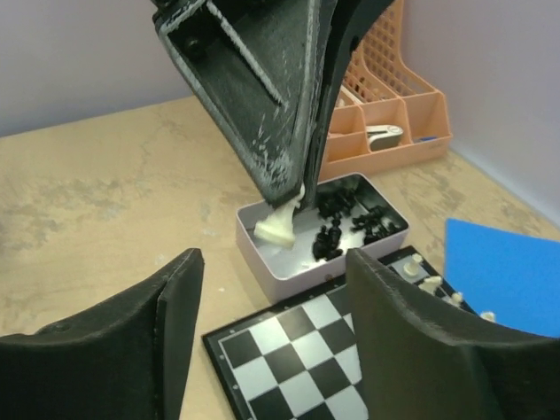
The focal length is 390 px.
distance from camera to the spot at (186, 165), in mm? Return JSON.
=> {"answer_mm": 585}
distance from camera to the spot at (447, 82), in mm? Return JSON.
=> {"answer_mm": 669}
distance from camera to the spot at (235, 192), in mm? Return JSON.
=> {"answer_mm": 555}
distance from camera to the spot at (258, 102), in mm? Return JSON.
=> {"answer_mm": 142}
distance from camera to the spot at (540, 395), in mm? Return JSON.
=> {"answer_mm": 44}
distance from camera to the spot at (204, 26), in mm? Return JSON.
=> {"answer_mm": 150}
